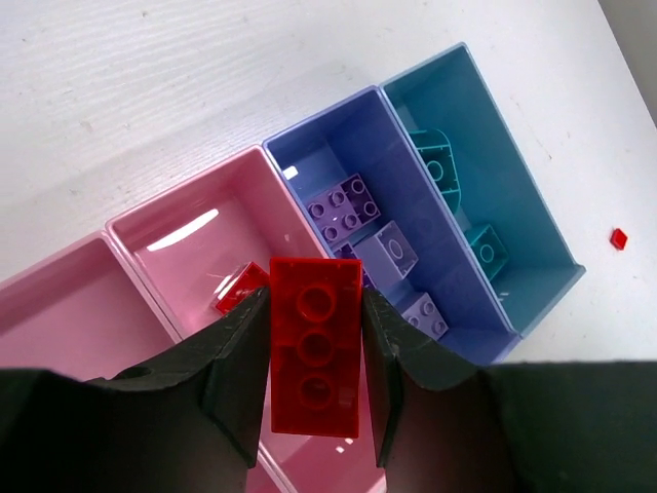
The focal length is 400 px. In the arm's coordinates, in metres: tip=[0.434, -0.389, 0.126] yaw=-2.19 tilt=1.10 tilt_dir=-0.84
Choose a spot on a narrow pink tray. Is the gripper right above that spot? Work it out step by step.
Narrow pink tray: pixel (80, 318)
Where the gripper would land: (315, 295)
Gap right in the picture ≈ -0.090 m
Gap up in the picture ≈ -0.008 m
Picture right, in the arm's axes = (cos(yaw), sin(yaw)) = (cos(-2.19), sin(-2.19)) = (-0.580, -0.814)
Picture up, in the arm's axes = (-sin(yaw), cos(yaw)) = (0.814, -0.580)
Move = gap right × picture right + gap up × picture up = -0.090 × (-0.580, -0.814) + (-0.008) × (0.814, -0.580) = (0.046, 0.078) m
New position = tip + move = (0.434, -0.389) + (0.046, 0.078) = (0.480, -0.311) m
Distance to move = √(0.046² + 0.078²) = 0.091 m
Lined up (within 0.02 m)? 0.091 ≥ 0.02, so no
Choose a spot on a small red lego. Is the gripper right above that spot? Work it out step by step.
Small red lego: pixel (315, 292)
Where the gripper would land: (315, 295)
Gap right in the picture ≈ -0.006 m
Gap up in the picture ≈ 0.001 m
Picture right, in the arm's axes = (cos(yaw), sin(yaw)) = (cos(-2.19), sin(-2.19)) = (-0.580, -0.814)
Picture up, in the arm's axes = (-sin(yaw), cos(yaw)) = (0.814, -0.580)
Move = gap right × picture right + gap up × picture up = -0.006 × (-0.580, -0.814) + 0.001 × (0.814, -0.580) = (0.004, 0.004) m
New position = tip + move = (0.434, -0.389) + (0.004, 0.004) = (0.438, -0.385) m
Distance to move = √(0.004² + 0.004²) = 0.006 m
Lined up (within 0.02 m)? 0.006 < 0.02, so yes
